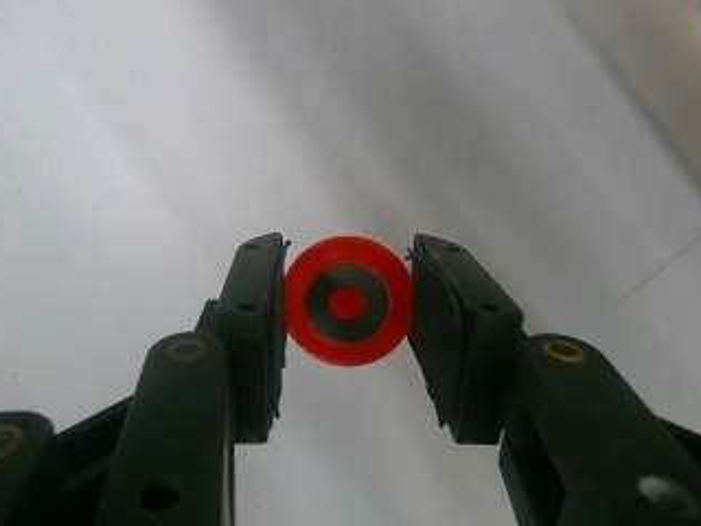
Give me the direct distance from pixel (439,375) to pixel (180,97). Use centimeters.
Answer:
13.6 cm
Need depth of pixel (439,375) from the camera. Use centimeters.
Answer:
8.9 cm
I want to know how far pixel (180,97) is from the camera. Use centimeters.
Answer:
16.7 cm
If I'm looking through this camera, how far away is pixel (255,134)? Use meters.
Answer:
0.168 m
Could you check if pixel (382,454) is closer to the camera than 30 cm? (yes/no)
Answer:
yes
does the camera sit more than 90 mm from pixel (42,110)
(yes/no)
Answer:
yes
